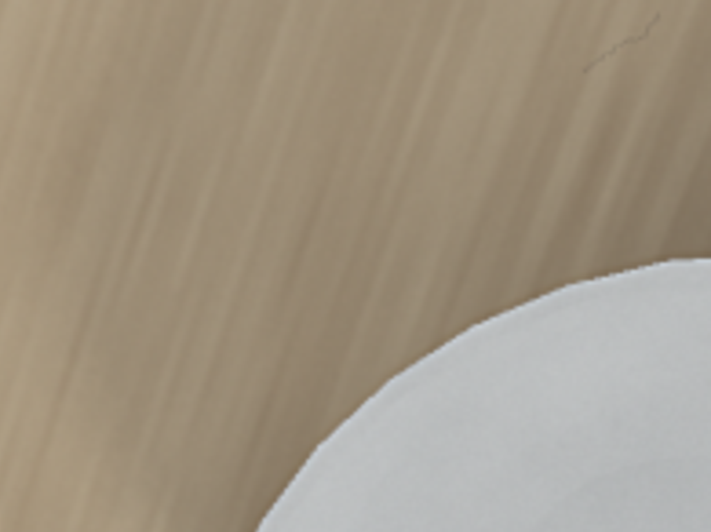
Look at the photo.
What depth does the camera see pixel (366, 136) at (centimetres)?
Roughly 26.1 centimetres from the viewpoint.
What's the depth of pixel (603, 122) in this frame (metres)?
Depth: 0.260 metres.
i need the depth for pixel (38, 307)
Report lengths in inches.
Roughly 10.7 inches.
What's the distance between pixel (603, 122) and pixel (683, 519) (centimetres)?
7.4 centimetres or so.
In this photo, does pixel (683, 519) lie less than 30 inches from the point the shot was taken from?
yes
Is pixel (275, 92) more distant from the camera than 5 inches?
yes
